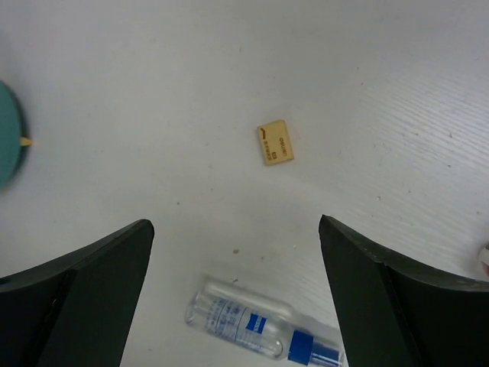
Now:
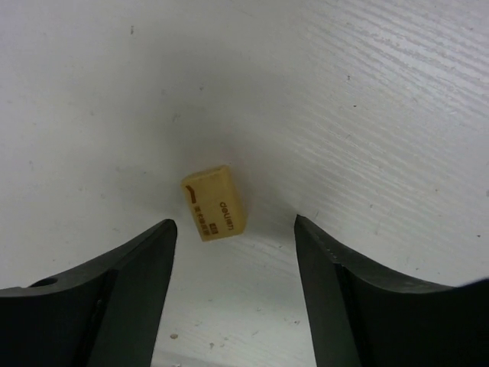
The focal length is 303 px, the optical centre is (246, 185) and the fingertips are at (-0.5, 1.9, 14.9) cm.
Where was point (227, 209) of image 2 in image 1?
[283, 142]
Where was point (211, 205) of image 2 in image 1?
[274, 140]
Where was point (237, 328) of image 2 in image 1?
[283, 243]
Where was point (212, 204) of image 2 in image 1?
[275, 139]
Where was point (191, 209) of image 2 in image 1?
[262, 142]
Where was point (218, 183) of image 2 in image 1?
[279, 127]
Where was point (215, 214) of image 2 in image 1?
[275, 145]
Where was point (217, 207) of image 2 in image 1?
[277, 141]
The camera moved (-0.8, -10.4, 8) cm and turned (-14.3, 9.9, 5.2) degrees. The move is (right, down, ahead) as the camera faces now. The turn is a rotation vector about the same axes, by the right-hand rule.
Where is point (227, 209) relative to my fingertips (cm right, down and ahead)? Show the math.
In image 1: (283, 142)
Lens distortion: small
With the camera's turn undone = (283, 142) rotated by (14.3, -9.9, -5.2) degrees = (223, 60)
Shift in y = 60 - 209 = -149 px
Pixels from centre = 60 - 185 = -125 px
Depth = (focal length * move down - pixels from centre * move ahead) / shift = (303 * (-10.4) - (-125) * 8) / (-149) = (-3151.2 - (-1000)) / (-149) = -2151.2 / (-149) = 14.4 cm
Right of the camera = (x - centre x) * depth / focal length = (227 - 246) * 14.4 / 303 = -0.9 cm
Down from the camera = (y - centre y) * depth / focal length = (209 - 185) * 14.4 / 303 = 1.1 cm
From the fingertips = (right, down, depth) - fingertips = (-0.9, 1.1, 14.4) - (-0.5, 1.9, 14.9) = (-0.4, -0.8, -0.5) cm
Between the fingers? yes
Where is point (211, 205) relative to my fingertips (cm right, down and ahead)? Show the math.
In image 1: (274, 140)
Lens distortion: small
With the camera's turn undone = (274, 140) rotated by (14.3, -9.9, -5.2) degrees = (213, 58)
Shift in y = 58 - 205 = -147 px
Pixels from centre = 58 - 185 = -127 px
Depth = (focal length * move down - pixels from centre * move ahead) / shift = (303 * (-10.4) - (-127) * 8) / (-147) = (-3151.2 - (-1016)) / (-147) = -2135.2 / (-147) = 14.5 cm
Right of the camera = (x - centre x) * depth / focal length = (211 - 246) * 14.5 / 303 = -1.7 cm
Down from the camera = (y - centre y) * depth / focal length = (205 - 185) * 14.5 / 303 = 1.0 cm
From the fingertips = (right, down, depth) - fingertips = (-1.7, 1.0, 14.5) - (-0.5, 1.9, 14.9) = (-1.2, -0.9, -0.4) cm
Between the fingers? yes
